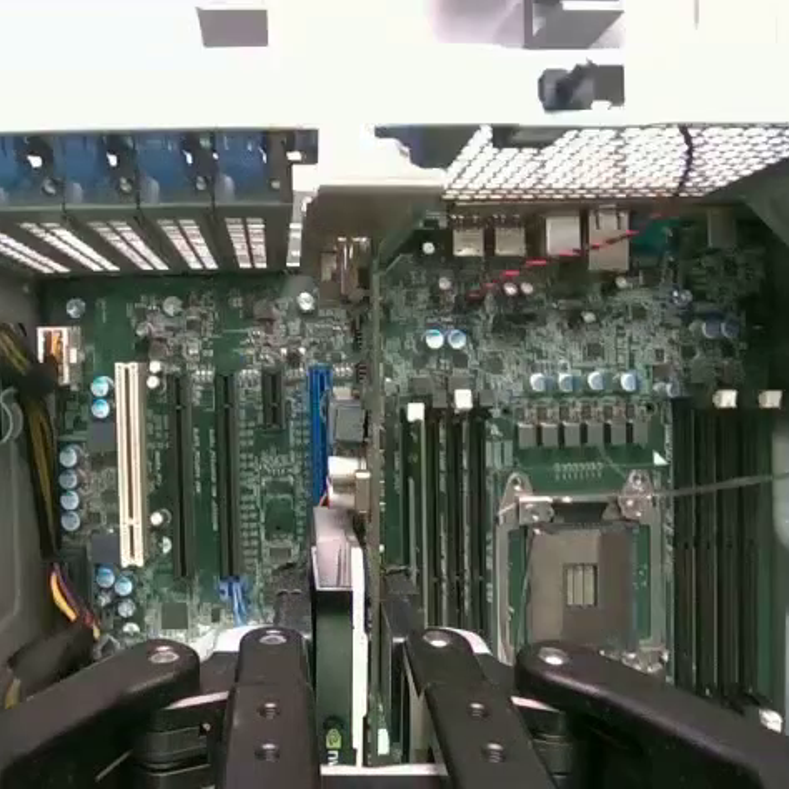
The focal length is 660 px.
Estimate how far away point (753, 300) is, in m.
0.297
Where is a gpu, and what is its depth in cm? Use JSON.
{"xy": [337, 573], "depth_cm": 14.0}
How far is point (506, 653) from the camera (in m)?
0.292
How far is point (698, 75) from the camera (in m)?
0.143
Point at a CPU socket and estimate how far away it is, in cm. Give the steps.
Pixel: (581, 563)
Edges: (495, 570), (661, 570)
Apparent size = 661 − 495 = 166 px
True size ≈ 7.7 cm
Distance = focal length × true size ÷ apparent size = 660 × 7.7 ÷ 166 = 30.6 cm
